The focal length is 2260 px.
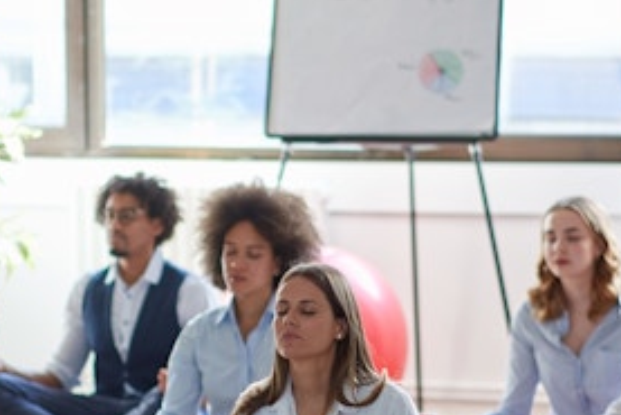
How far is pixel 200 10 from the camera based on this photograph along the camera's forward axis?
27.2 ft

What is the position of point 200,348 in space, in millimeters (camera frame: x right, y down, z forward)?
(-263, 338, 5403)

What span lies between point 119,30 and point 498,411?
3.05 m

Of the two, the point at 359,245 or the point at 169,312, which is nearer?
the point at 169,312

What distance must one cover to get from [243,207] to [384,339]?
72.3 inches

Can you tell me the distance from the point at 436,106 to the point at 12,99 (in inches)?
88.6

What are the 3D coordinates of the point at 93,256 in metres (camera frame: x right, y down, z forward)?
(-0.79, 0.18, 8.24)

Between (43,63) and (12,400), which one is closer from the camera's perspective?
(12,400)

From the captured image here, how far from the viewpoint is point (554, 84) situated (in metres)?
7.77

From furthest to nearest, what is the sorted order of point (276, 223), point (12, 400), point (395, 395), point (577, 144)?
1. point (577, 144)
2. point (12, 400)
3. point (276, 223)
4. point (395, 395)

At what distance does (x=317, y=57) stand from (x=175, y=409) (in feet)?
6.63

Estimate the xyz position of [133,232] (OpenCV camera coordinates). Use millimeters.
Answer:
(-489, 68, 6235)

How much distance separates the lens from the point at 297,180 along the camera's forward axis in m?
7.93

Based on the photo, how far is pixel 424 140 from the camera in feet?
22.5

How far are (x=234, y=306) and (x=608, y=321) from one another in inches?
39.3

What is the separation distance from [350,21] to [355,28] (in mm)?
27

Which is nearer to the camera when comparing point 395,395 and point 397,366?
point 395,395

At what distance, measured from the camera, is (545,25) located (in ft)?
25.5

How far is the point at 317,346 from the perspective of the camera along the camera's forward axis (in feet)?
13.4

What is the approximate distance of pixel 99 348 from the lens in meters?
6.42

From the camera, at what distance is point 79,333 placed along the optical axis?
6498 millimetres

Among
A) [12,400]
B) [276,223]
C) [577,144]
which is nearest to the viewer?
[276,223]

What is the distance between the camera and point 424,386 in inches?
309
